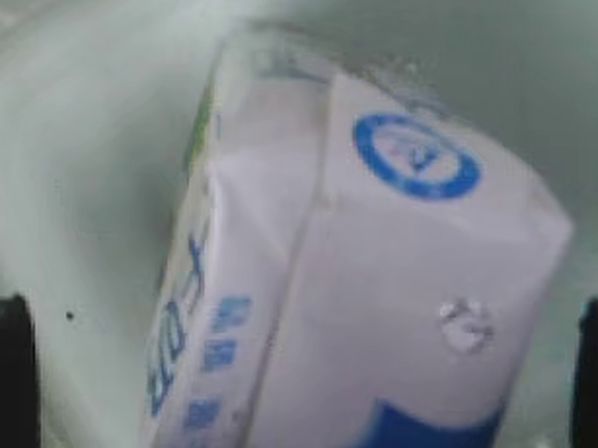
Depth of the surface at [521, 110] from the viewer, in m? Looks like 0.208 meters.
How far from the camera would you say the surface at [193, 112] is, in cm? That's 20.5 centimeters.
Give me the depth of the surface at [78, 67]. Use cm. 20.1 centimeters from the camera.
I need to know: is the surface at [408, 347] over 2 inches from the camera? Yes
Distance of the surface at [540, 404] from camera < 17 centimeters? No
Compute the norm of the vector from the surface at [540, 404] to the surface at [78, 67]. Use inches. ~5.1 inches
